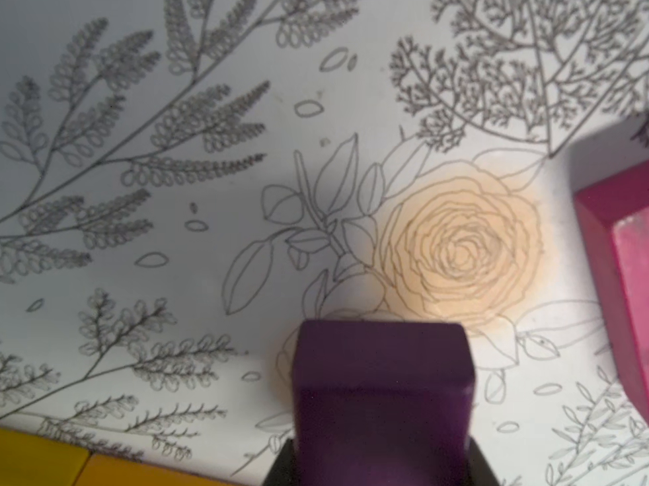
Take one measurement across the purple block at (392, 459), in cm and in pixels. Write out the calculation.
Actual span ≈ 3.1 cm
Endpoints: (297, 459), (465, 459)
Apparent span = 465 - 297 = 168 px
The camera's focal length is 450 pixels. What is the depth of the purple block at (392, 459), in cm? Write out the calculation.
Distance from the camera = focal length · actual span / apparent span = 450 · 3.1 / 168 = 8.3 cm
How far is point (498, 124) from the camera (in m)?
0.092
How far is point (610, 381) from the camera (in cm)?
12.0
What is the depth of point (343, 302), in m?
0.106
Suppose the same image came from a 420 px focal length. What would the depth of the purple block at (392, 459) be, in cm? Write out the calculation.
Distance from the camera = focal length · actual span / apparent span = 420 · 3.1 / 168 = 7.8 cm
